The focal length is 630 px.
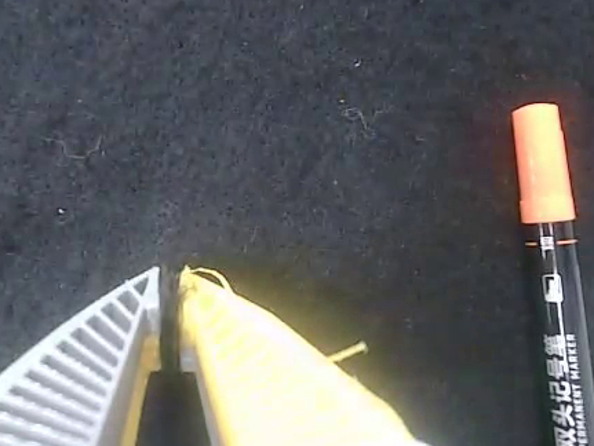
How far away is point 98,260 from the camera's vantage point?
0.139m

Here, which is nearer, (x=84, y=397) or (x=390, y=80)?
(x=84, y=397)

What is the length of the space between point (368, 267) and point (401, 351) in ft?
0.066

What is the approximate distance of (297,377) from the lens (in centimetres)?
9.8

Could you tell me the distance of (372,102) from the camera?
147mm

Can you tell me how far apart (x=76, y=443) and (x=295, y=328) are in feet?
0.222

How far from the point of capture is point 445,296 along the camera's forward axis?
149 millimetres

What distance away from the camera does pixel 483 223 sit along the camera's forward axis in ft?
0.493

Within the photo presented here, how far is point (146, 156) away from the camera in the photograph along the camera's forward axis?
0.140 m

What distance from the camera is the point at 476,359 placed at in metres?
0.149

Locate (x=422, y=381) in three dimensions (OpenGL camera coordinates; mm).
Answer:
(28, -36, -148)

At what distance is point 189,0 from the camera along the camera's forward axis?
5.58 inches

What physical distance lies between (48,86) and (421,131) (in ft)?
0.285

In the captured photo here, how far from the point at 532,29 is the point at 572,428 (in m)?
0.090

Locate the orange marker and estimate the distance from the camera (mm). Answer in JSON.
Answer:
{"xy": [551, 315], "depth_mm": 146}

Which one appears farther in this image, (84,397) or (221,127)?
(221,127)

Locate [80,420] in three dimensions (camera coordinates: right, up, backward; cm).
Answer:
(-3.0, -2.8, -8.7)
